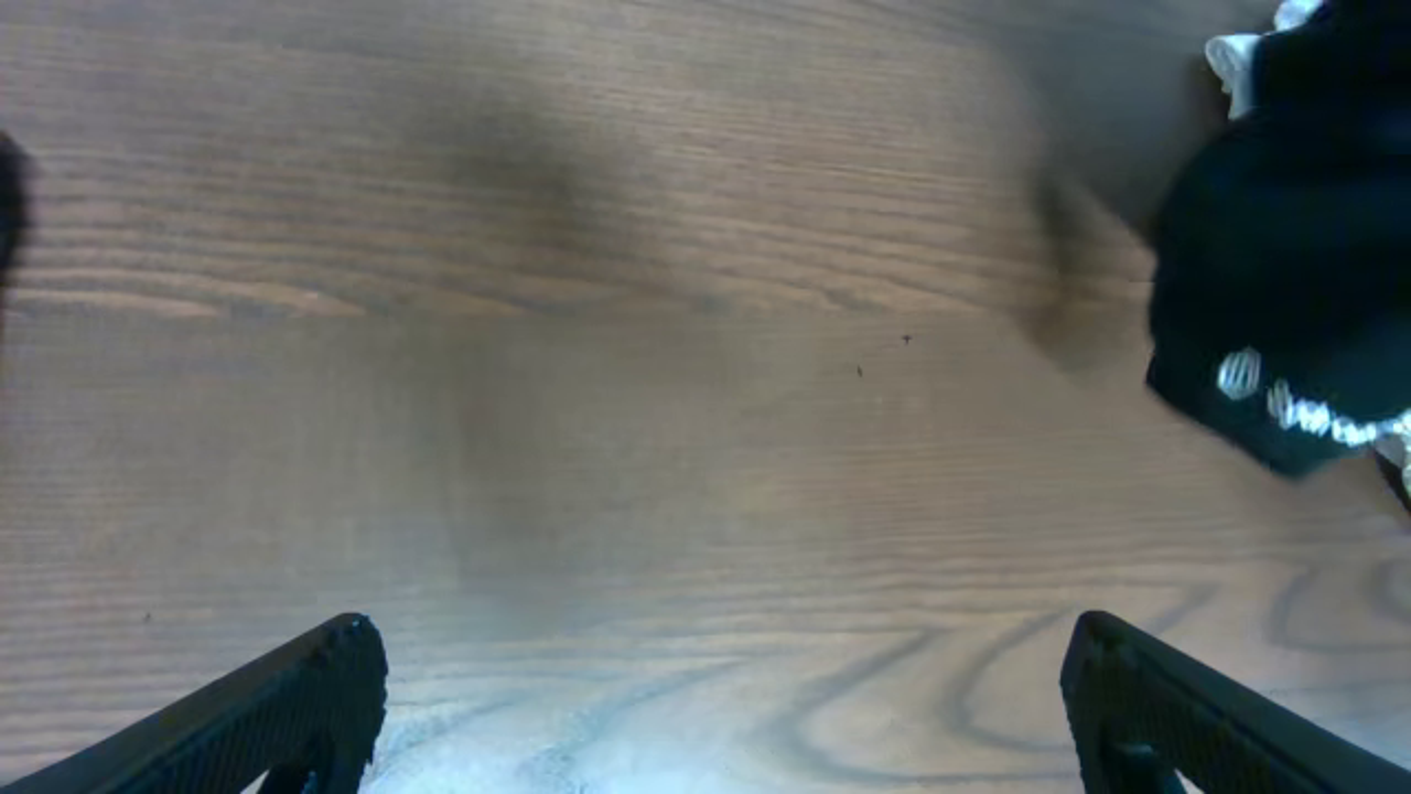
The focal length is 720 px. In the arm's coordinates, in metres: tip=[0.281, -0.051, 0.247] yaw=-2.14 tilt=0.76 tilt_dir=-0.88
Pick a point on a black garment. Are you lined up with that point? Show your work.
Black garment: pixel (1286, 210)
Going straight down, the gripper lands at: (557, 604)
Offset right in the picture ≈ 0.275 m
Offset up in the picture ≈ 0.160 m
Picture right, in the arm's axes = (cos(yaw), sin(yaw)) = (cos(-2.14), sin(-2.14)) = (-0.539, -0.842)
Picture up, in the arm's axes = (-sin(yaw), cos(yaw)) = (0.842, -0.539)
Move = offset right × picture right + offset up × picture up = 0.275 × (-0.539, -0.842) + 0.160 × (0.842, -0.539) = (-0.014, -0.318) m
Goal = tip + move = (0.281, -0.051) + (-0.014, -0.318) = (0.267, -0.369) m
Distance to move = √((-0.014)² + (-0.318)²) = 0.318 m
Lined up (within 0.02 m)? 0.318 ≥ 0.02, so no
